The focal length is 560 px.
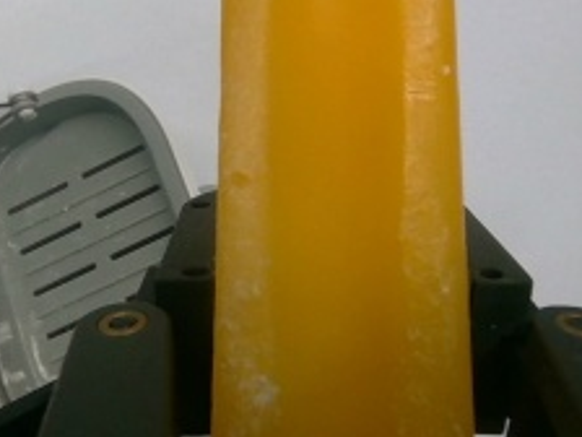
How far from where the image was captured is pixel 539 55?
0.282 m

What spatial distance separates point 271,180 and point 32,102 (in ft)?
0.499

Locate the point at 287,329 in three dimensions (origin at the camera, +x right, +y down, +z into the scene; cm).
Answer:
(-0.1, 1.4, 7.2)

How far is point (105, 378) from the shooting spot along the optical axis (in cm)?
6.5

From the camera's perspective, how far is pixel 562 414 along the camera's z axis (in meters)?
0.065

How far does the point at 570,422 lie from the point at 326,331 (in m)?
0.030

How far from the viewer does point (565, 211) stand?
25.8 centimetres

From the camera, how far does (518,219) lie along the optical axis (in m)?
0.254

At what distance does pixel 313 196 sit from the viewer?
0.244 ft

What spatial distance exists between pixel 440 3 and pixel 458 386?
52 millimetres

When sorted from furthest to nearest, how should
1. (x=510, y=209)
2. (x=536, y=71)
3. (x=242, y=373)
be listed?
1. (x=536, y=71)
2. (x=510, y=209)
3. (x=242, y=373)

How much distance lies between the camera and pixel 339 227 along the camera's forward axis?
7.4 cm

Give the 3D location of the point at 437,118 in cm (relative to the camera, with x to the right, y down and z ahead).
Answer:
(2.0, -1.4, 7.8)

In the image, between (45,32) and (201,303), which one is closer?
(201,303)

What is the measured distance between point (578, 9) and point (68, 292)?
27.7 cm

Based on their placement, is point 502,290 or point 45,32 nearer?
point 502,290

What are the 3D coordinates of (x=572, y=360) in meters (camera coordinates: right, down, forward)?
(0.035, 0.017, 0.069)

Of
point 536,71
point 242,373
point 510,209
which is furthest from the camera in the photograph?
point 536,71

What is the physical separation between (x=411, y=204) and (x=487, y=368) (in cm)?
2.9

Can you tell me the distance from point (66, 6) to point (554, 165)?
237 millimetres

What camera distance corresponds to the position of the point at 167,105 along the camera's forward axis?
25.2cm

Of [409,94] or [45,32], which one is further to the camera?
[45,32]

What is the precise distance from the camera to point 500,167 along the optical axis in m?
0.261
